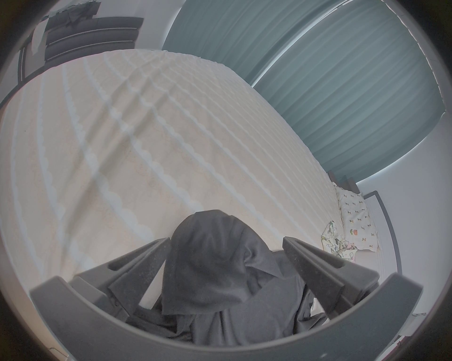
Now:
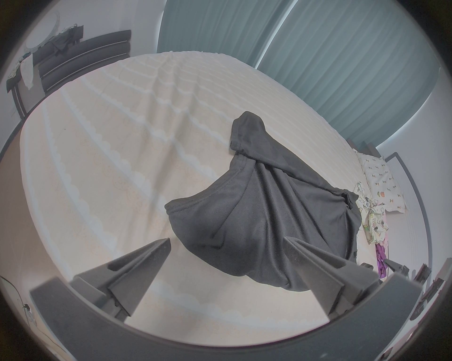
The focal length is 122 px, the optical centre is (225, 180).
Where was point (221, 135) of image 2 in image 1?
[161, 168]
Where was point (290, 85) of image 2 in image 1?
[282, 109]
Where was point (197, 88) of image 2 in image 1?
[164, 99]
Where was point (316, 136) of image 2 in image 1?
[293, 170]
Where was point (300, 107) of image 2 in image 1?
[286, 134]
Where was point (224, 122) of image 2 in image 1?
[174, 149]
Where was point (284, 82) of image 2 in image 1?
[277, 105]
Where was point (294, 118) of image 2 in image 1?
[273, 147]
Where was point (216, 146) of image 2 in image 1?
[149, 183]
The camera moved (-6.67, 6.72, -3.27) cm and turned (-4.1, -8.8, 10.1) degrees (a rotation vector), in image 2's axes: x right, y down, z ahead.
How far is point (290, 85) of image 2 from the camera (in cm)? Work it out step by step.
Same point in image 1: (282, 109)
Lens distortion: too large to triangulate
Estimated depth ≈ 104.0 cm
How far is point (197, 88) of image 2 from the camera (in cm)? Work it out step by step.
Same point in image 1: (164, 99)
Lens distortion: too large to triangulate
Estimated depth ≈ 28.8 cm
